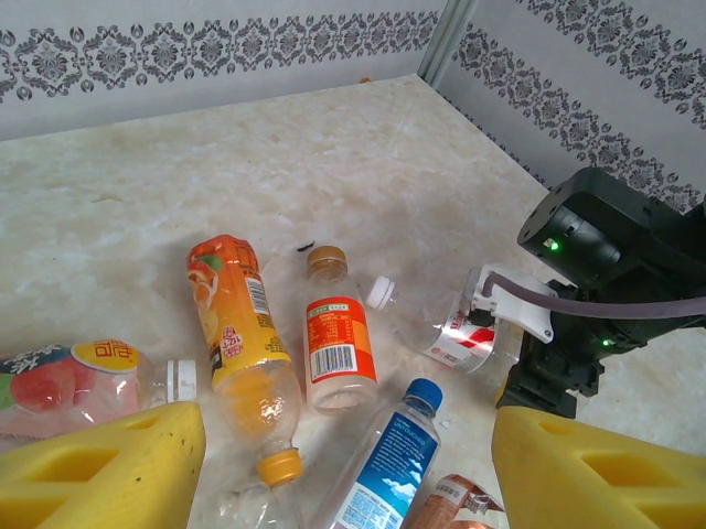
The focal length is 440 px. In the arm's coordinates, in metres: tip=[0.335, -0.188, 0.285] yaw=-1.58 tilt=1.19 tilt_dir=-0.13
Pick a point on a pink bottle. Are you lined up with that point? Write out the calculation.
Pink bottle: at (66, 386)
Going straight down, the gripper lands: below the picture
Error right in the picture ≈ -0.122 m
Error up in the picture ≈ 0.082 m
Picture right, in the arm's axes = (cos(yaw), sin(yaw)) = (cos(-1.58), sin(-1.58)) = (-0.009, -1.000)
Picture up, in the arm's axes = (-sin(yaw), cos(yaw)) = (1.000, -0.009)
Move = error right · picture right + error up · picture up = -0.122 · (-0.009, -1.000) + 0.082 · (1.000, -0.009) = (0.083, 0.121) m
Target = tip + move = (0.335, -0.188) + (0.083, 0.121) = (0.418, -0.067) m
Distance to move = √(0.083² + 0.121²) = 0.147 m
Lined up (within 0.02 m)? 0.147 ≥ 0.02, so no
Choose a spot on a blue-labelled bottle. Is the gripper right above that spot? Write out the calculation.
Blue-labelled bottle: at (386, 457)
Going straight down, the gripper lands: below the picture
Error right in the picture ≈ 0.093 m
Error up in the picture ≈ 0.064 m
Picture right, in the arm's axes = (cos(yaw), sin(yaw)) = (cos(-1.58), sin(-1.58)) = (-0.009, -1.000)
Picture up, in the arm's axes = (-sin(yaw), cos(yaw)) = (1.000, -0.009)
Move = error right · picture right + error up · picture up = 0.093 · (-0.009, -1.000) + 0.064 · (1.000, -0.009) = (0.063, -0.094) m
Target = tip + move = (0.335, -0.188) + (0.063, -0.094) = (0.398, -0.282) m
Distance to move = √(0.063² + (-0.094)²) = 0.113 m
Lined up (within 0.02 m)? 0.113 ≥ 0.02, so no
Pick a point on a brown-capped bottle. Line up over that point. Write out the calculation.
Brown-capped bottle: at (337, 347)
Going straight down, the gripper lands: below the picture
Error right in the picture ≈ 0.053 m
Error up in the picture ≈ 0.143 m
Picture right, in the arm's axes = (cos(yaw), sin(yaw)) = (cos(-1.58), sin(-1.58)) = (-0.009, -1.000)
Picture up, in the arm's axes = (-sin(yaw), cos(yaw)) = (1.000, -0.009)
Move = error right · picture right + error up · picture up = 0.053 · (-0.009, -1.000) + 0.143 · (1.000, -0.009) = (0.143, -0.054) m
Target = tip + move = (0.335, -0.188) + (0.143, -0.054) = (0.478, -0.242) m
Distance to move = √(0.143² + (-0.054)²) = 0.153 m
Lined up before moving (within 0.02 m)? 0.153 ≥ 0.02, so no
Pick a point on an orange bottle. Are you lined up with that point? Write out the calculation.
Orange bottle: at (237, 331)
Going straight down, the gripper lands: below the picture
Error right in the picture ≈ -0.025 m
Error up in the picture ≈ 0.144 m
Picture right, in the arm's axes = (cos(yaw), sin(yaw)) = (cos(-1.58), sin(-1.58)) = (-0.009, -1.000)
Picture up, in the arm's axes = (-sin(yaw), cos(yaw)) = (1.000, -0.009)
Move = error right · picture right + error up · picture up = -0.025 · (-0.009, -1.000) + 0.144 · (1.000, -0.009) = (0.144, 0.024) m
Target = tip + move = (0.335, -0.188) + (0.144, 0.024) = (0.479, -0.164) m
Distance to move = √(0.144² + 0.024²) = 0.146 m
Lined up (within 0.02 m)? 0.146 ≥ 0.02, so no
